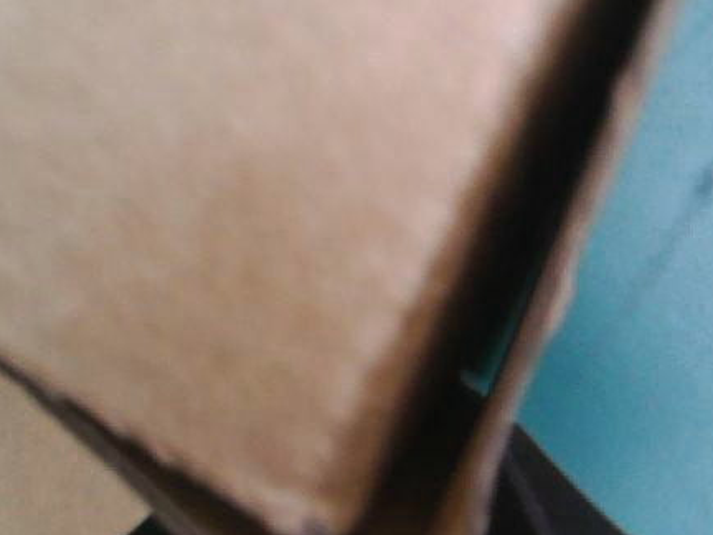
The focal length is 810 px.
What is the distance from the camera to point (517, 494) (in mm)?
96

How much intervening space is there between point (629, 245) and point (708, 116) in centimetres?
4.1

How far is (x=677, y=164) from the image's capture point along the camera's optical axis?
22.5 cm

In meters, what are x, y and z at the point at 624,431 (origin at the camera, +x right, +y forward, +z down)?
(0.075, 0.228, 0.046)

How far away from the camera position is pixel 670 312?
0.225 meters

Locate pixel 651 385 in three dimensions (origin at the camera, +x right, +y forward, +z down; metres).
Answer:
(0.082, 0.227, 0.033)

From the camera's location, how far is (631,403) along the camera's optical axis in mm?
228

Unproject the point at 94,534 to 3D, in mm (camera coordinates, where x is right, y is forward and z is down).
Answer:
(-80, 253, 82)

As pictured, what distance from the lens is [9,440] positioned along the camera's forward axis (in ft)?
0.850

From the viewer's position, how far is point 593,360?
23.0 centimetres

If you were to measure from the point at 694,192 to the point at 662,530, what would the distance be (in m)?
0.094

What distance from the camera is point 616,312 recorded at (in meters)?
0.228

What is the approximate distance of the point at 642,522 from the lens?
22.7 centimetres

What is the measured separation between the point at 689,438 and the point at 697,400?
0.011 metres

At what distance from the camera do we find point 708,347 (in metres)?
0.224

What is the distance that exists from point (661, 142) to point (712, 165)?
0.59 inches
